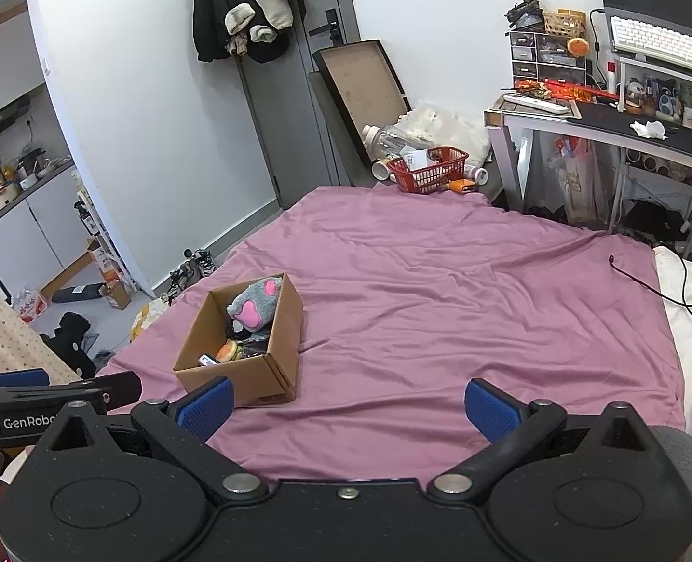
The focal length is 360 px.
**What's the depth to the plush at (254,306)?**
0.537m.

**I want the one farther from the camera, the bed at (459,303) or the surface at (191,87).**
The surface at (191,87).

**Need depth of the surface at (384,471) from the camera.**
0.373m.

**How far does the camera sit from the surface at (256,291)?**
0.543m.

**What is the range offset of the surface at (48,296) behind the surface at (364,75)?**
0.836m.

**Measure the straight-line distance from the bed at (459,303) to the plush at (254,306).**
0.318m.

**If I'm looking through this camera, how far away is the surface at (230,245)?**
1.870m.

